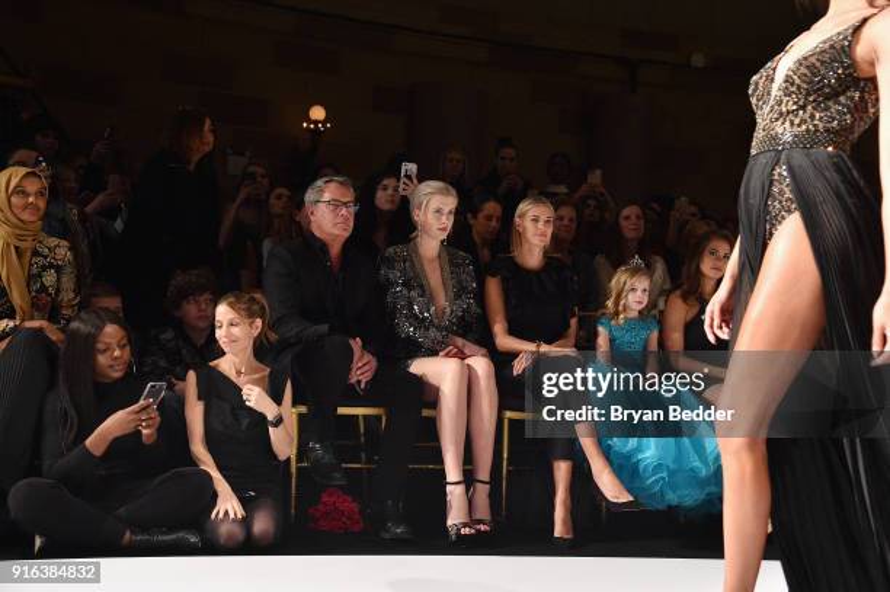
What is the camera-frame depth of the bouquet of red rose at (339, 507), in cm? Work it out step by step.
Opposite edges: (308, 512), (362, 512)
True size parallel to the image plane ≈ 17.5 cm
Size in pixels = 362 - 308 = 54 px
Focal length ≈ 2470 px
Distance from the camera = focal length · true size / size in pixels = 2470 · 17.5 / 54 = 800.5 cm
